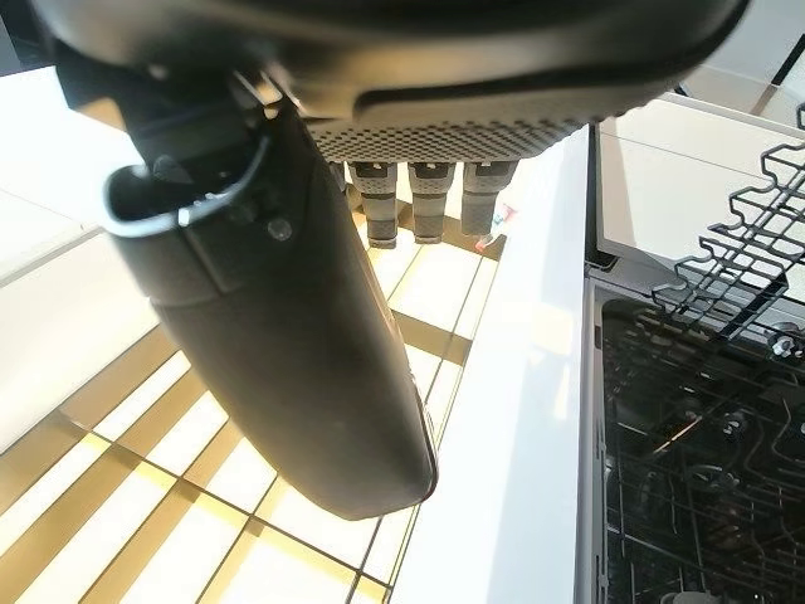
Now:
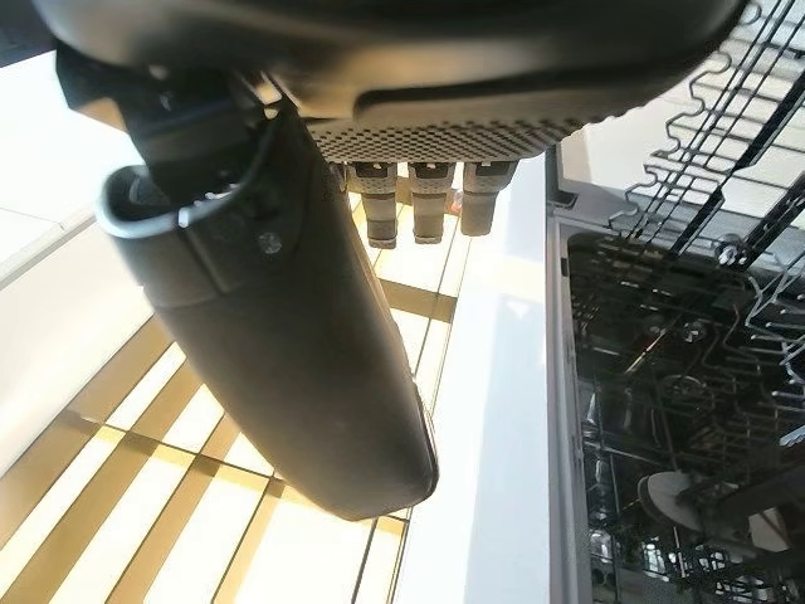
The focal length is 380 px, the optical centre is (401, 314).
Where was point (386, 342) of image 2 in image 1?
on the gripper
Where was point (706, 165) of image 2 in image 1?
[770, 247]
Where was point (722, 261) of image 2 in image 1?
[776, 351]
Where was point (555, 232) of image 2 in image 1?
[590, 294]
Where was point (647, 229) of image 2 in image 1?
[694, 306]
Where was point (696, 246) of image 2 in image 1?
[750, 331]
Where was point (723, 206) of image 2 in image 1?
[786, 294]
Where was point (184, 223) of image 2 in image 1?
on the gripper
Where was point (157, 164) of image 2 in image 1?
on the gripper
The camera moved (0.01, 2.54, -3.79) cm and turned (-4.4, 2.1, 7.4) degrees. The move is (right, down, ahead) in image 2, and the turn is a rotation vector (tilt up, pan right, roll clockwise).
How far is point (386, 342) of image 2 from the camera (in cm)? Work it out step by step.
Same point in image 1: it moves with the camera, so can't triangulate
Depth ≈ 7.1 cm
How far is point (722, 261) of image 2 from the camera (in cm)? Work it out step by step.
Same point in image 1: (776, 351)
Lens distortion: small
With the camera's turn undone = (776, 351) rotated by (4.4, -2.1, -7.4) degrees = (749, 275)
Disparity in x = 749 - 722 = 27 px
Pixels from centre = 749 - 401 = 348 px
Depth = (focal length * move right - pixels from centre * move ahead) / disparity = (380 * 0.01 - 348 * (-3.79)) / 27 = (3.8 - (-1318.92)) / 27 = 1322.72 / 27 = 49.0 cm
